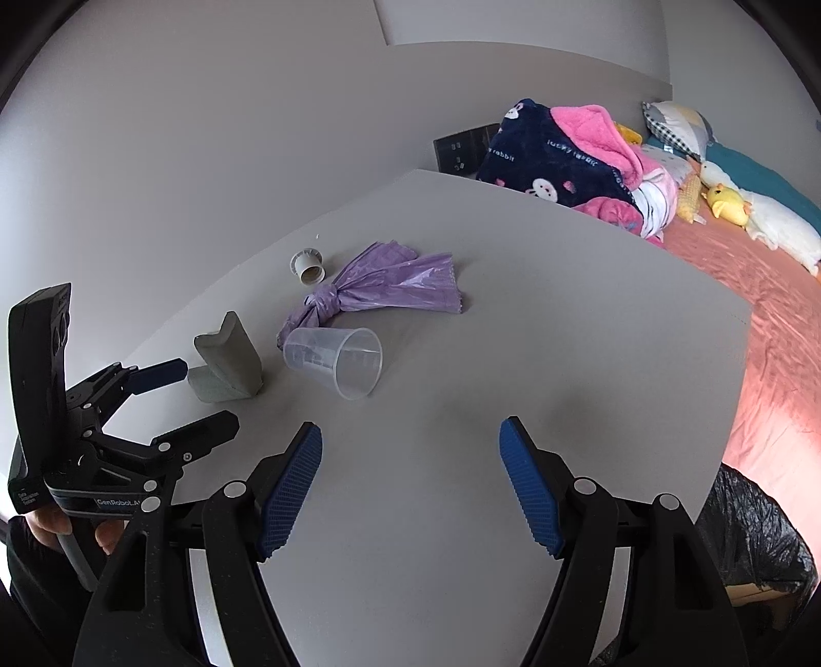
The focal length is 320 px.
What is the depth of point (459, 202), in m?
0.33
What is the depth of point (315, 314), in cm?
22.7
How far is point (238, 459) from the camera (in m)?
0.18
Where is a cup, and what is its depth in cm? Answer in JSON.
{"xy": [317, 359], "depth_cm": 17.3}
